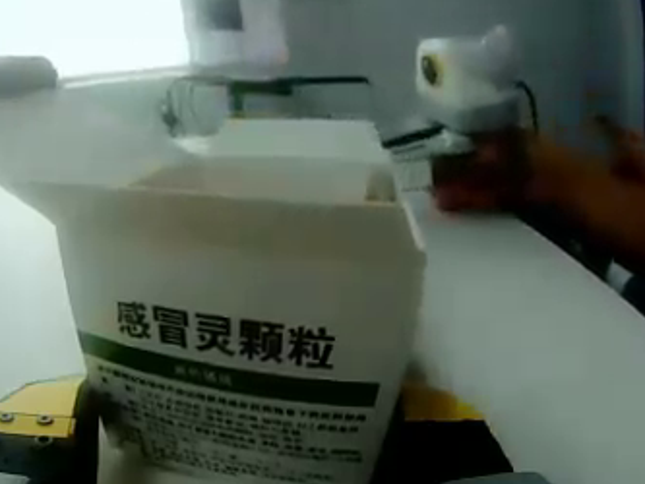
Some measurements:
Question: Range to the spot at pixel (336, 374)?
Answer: approx. 8.0 cm

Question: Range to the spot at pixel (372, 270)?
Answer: approx. 7.1 cm

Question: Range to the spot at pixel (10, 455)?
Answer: approx. 5.9 cm

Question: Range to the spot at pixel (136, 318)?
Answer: approx. 7.9 cm

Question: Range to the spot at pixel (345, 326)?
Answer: approx. 7.6 cm

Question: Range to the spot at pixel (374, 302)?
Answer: approx. 7.3 cm

